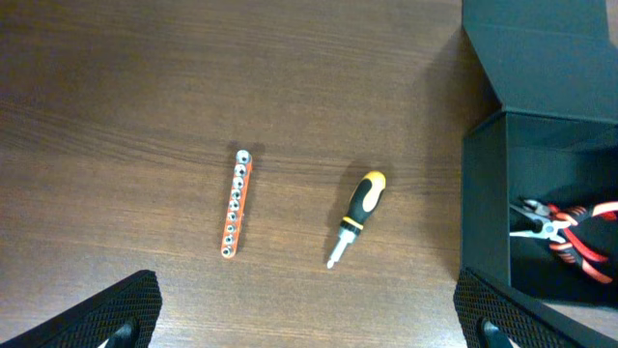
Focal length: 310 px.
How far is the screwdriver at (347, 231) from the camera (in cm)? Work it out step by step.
Real size ≈ 12.1 cm
Edges: (330, 268), (378, 171)
Size in pixels = √((378 - 330)² + (268 - 171)²) = 108 px
Depth = focal length · real size / size in pixels = 310 · 12.1 / 108 = 34.7 cm
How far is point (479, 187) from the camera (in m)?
0.342
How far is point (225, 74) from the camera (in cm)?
40.3
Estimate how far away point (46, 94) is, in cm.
39.0
